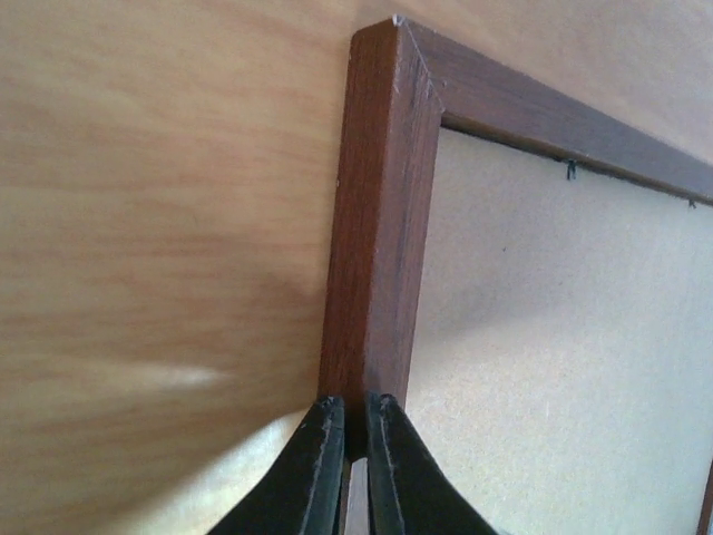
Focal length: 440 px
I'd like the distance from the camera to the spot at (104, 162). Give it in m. 0.069
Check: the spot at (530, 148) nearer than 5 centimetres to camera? no
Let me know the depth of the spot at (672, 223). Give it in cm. 22.3
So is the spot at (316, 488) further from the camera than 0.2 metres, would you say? no
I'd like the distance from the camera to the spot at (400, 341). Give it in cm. 10.3
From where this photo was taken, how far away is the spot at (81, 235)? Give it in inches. 2.7
